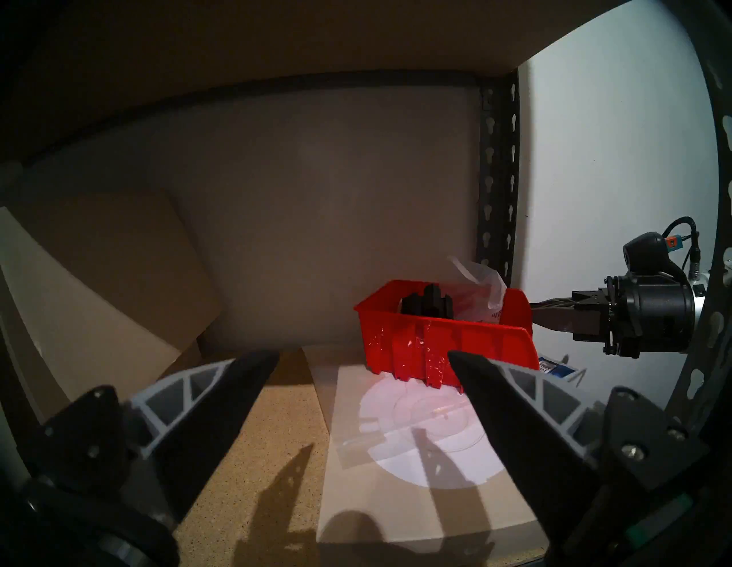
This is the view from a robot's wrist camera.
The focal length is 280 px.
Input: Please verify whether the lens is less than 70 centimetres from pixel <239, 131>.
Output: Yes.
Input: If I'm looking through this camera, how far away is the black ridged block seen at <428, 303>? Tell me briefly.
Output: It's roughly 24.2 centimetres from the lens.
Input: Pixel <147, 253> — depth? Tell me briefly.
Output: Depth: 26.6 centimetres.
Input: Please identify which of the flat tan cardboard box seen at <399, 487> and pixel <168, 169> is nearest the camera. Tell me briefly.
Output: Looks like the flat tan cardboard box seen at <399, 487>.
Input: how far away is pixel <203, 305> from the camera in this shot
Tell me briefly.
Output: It's 32.9 centimetres away.
